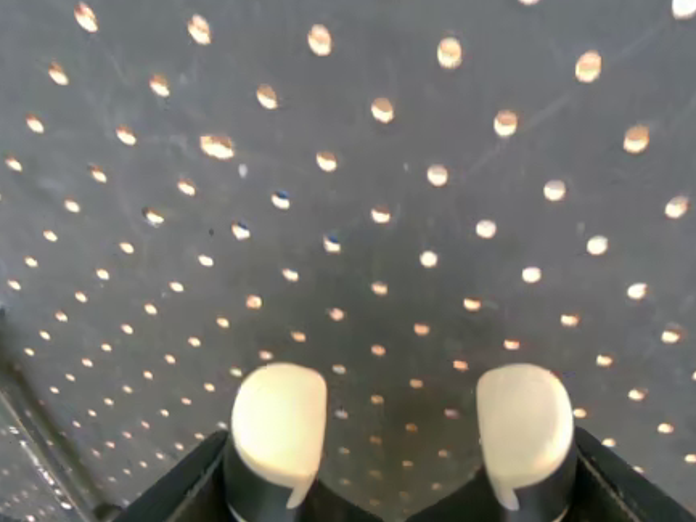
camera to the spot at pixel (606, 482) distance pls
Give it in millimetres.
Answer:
Depth: 78 mm.
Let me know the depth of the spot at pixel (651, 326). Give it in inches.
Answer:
The camera is 5.1 in from the spot at pixel (651, 326).
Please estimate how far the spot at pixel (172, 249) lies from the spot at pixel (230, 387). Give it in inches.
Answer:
I'd say 2.5 in.
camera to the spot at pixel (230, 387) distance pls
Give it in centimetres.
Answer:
Close to 19.6 cm.
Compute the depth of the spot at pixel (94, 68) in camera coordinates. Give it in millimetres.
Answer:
The depth is 126 mm.
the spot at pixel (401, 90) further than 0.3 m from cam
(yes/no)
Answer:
no
